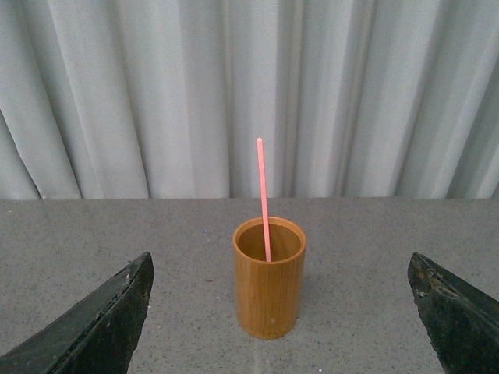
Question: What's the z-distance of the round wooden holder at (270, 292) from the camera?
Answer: 13.4 in

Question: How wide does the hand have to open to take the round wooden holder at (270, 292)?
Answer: 2.9 in

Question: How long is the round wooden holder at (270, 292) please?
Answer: 5.9 in

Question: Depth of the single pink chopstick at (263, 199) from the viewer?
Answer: 14.9 in

